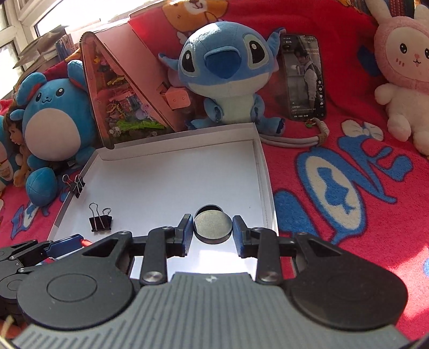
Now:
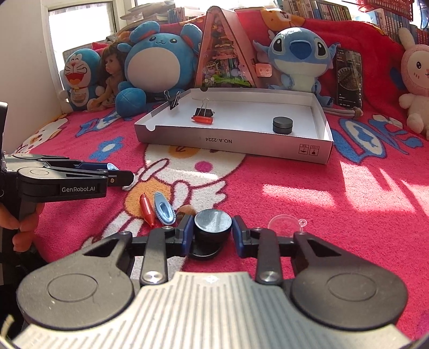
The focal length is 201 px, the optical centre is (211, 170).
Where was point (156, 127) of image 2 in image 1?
hidden
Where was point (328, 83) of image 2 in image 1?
[275, 91]
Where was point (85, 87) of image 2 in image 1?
[5, 160]
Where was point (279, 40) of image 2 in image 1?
[188, 54]
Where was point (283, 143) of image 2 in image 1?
hidden
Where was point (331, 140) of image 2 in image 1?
hidden
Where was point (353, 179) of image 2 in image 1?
hidden
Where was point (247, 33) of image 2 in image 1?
[148, 45]
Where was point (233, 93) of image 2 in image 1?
[145, 146]
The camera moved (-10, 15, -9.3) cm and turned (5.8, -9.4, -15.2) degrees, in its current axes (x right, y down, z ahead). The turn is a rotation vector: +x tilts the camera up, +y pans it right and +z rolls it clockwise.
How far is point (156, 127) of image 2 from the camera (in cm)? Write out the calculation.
In image 1: hidden, so can't triangulate
Estimated depth ≈ 29.2 cm
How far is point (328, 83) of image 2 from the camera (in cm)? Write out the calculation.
In image 1: (275, 91)
Lens distortion: too large to triangulate
Estimated depth ≈ 41.0 cm
